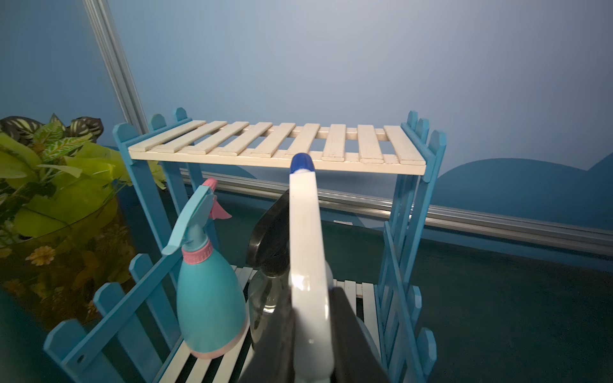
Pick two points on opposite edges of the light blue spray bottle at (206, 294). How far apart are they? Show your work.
Actual span ≈ 20.6 cm
Endpoints: (189, 199), (218, 356)
Apparent span = sqrt((218 - 189)^2 + (356 - 199)^2) = 160 px
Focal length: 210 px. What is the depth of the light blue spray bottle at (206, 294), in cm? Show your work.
Distance = focal length * actual span / apparent span = 210 * 20.6 / 160 = 27.0 cm
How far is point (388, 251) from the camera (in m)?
0.300
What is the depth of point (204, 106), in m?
0.544
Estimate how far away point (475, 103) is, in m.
0.377
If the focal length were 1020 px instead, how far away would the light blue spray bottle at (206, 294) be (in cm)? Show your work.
Distance = focal length * actual span / apparent span = 1020 * 20.6 / 160 = 131.3 cm
